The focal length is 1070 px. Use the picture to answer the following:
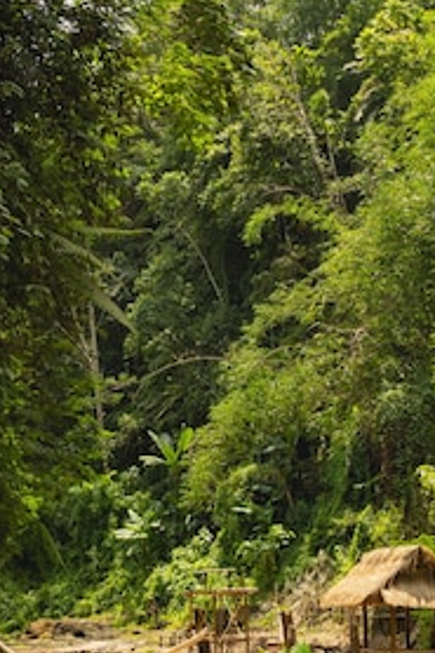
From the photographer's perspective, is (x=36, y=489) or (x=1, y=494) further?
(x=36, y=489)

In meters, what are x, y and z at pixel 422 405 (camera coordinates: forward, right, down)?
(20.35, 3.82, 1.44)

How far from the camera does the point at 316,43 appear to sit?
32903mm

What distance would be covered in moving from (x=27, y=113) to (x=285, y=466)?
19050mm

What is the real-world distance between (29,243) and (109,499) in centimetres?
2576

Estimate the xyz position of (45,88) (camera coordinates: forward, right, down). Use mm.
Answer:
(9497, -1550, -2146)

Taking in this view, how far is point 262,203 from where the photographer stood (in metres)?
30.4

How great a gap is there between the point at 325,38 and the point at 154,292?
965 cm

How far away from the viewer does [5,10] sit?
8.54m

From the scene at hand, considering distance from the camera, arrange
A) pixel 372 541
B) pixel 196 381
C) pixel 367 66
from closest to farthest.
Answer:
pixel 372 541 < pixel 367 66 < pixel 196 381

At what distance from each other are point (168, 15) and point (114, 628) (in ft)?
65.7

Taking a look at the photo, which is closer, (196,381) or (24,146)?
(24,146)

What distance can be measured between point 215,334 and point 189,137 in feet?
63.9

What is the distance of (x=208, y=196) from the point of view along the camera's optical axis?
3097cm

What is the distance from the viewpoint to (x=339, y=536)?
23759 mm

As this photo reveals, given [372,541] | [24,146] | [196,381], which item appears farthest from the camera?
[196,381]

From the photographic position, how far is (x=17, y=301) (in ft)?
29.3

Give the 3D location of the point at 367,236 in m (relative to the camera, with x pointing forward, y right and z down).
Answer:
(21.52, 3.03, -1.83)

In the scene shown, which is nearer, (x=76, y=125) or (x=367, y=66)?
(x=76, y=125)

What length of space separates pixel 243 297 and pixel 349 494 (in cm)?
1016

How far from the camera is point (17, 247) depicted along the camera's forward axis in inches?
334

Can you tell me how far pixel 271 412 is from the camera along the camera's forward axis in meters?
23.5

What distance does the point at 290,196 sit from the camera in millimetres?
28408
